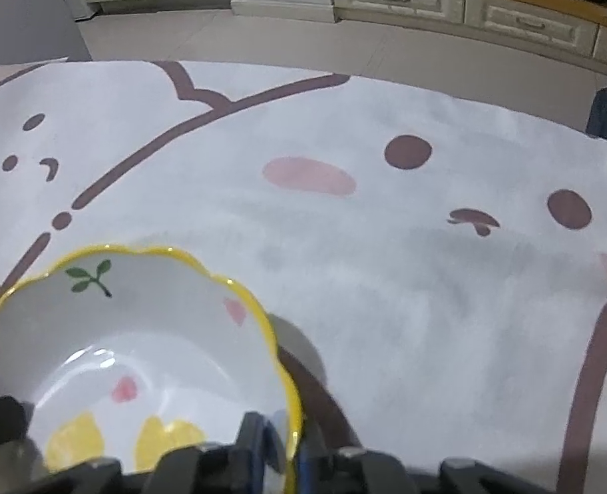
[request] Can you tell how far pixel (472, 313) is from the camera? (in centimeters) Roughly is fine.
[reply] 19 cm.
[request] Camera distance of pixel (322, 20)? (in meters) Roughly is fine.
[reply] 1.83 m.
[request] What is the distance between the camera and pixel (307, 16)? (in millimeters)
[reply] 1840 mm.
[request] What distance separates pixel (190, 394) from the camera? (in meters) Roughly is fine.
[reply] 0.17 m.
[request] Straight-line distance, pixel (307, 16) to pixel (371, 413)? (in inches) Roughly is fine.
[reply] 76 in.
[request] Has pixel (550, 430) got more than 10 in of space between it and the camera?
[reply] No.
